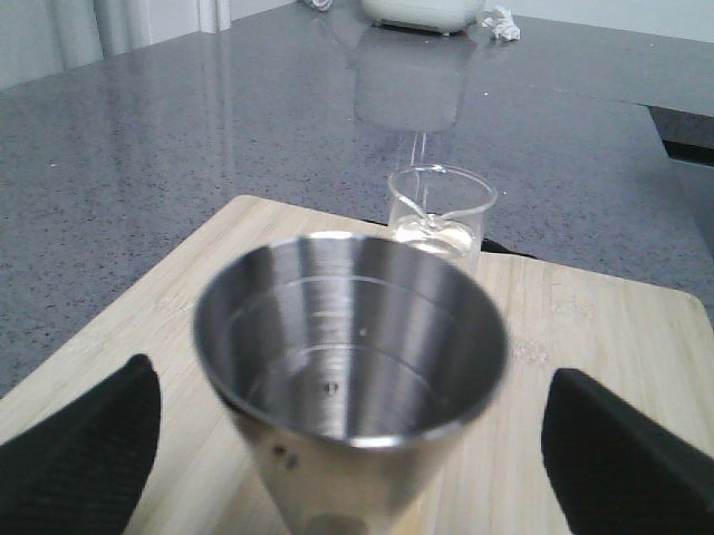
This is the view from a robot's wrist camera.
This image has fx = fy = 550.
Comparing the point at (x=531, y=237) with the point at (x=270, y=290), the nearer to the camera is the point at (x=270, y=290).
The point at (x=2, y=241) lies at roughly 32.0cm from the camera.
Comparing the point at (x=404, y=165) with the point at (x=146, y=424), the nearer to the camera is the point at (x=146, y=424).
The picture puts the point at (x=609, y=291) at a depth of 30.1cm.
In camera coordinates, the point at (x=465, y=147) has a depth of 51.9cm.
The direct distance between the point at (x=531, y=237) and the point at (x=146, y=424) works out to 32.4cm.
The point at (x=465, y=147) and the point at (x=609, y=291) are 25.0cm apart.
